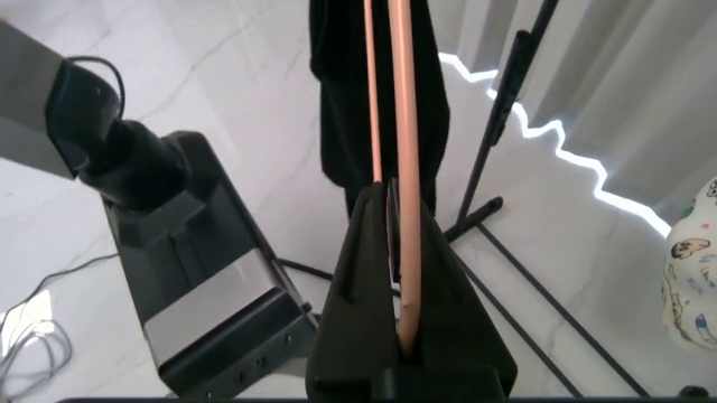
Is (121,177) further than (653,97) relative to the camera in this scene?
No

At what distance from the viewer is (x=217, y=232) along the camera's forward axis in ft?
1.334

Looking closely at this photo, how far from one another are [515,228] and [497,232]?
0.207 feet

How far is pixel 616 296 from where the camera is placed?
43.60 inches

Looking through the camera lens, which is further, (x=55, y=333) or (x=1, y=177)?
(x=1, y=177)

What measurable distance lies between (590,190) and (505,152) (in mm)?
322

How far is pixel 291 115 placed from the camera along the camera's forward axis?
1596mm

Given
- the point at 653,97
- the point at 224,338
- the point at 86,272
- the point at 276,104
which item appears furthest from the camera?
the point at 276,104

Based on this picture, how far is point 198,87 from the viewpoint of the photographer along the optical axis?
1.776m

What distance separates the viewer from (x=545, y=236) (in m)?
1.231

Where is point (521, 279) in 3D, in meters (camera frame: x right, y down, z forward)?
(0.533, 0.255, 1.171)

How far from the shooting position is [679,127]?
3.106ft

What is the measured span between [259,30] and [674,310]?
2019 millimetres

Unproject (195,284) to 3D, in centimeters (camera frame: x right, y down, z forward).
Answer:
(-17.2, 8.9, 38.1)

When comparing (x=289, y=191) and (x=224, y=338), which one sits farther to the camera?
(x=289, y=191)

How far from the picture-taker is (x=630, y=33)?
947 millimetres

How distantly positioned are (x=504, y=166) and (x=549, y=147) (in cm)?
18.6

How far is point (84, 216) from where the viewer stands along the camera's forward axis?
4.470 feet

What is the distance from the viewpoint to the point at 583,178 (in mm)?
1295

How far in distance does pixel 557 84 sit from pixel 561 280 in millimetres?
656

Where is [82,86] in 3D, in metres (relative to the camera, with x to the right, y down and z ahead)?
(-0.243, -0.101, 0.314)

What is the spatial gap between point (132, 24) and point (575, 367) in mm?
2732

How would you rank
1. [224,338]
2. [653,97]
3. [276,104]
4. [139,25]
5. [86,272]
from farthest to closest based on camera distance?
[139,25] > [276,104] > [86,272] > [653,97] > [224,338]
